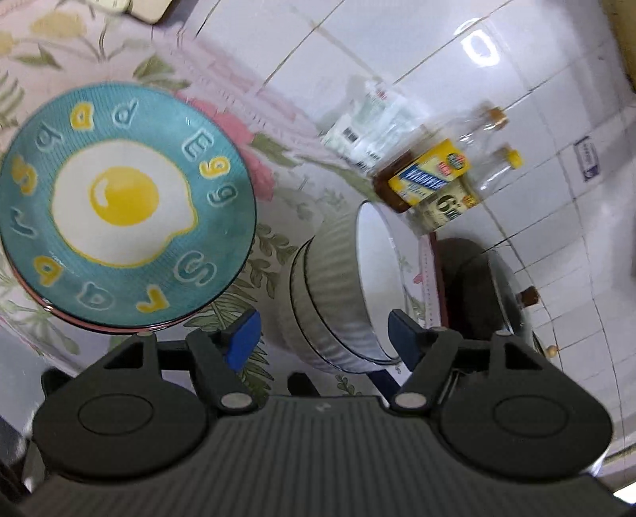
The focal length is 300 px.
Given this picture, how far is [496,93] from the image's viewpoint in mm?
377

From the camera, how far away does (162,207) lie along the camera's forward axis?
19.5 centimetres

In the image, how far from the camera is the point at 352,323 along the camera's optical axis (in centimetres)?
16.3

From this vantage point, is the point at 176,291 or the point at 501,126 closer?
the point at 176,291

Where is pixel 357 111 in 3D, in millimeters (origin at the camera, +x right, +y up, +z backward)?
(55, 205, -417)

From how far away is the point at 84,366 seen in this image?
0.432 feet

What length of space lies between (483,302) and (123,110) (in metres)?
0.57

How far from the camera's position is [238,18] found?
342mm

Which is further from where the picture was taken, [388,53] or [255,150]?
[388,53]

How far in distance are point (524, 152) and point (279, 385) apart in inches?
21.93

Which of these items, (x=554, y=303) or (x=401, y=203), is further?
(x=554, y=303)

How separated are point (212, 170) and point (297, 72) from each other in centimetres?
28.1

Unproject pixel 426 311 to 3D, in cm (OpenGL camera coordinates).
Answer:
(16.9, -10.6, -44.5)

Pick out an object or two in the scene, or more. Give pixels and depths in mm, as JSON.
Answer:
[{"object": "teal fried-egg plate", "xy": [123, 207], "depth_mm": 172}, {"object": "dark wok", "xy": [489, 286], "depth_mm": 461}]

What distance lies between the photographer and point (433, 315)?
0.46 m

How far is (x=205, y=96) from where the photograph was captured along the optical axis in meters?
0.32

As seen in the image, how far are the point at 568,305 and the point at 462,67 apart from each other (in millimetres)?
958

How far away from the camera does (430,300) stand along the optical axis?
1.538 ft
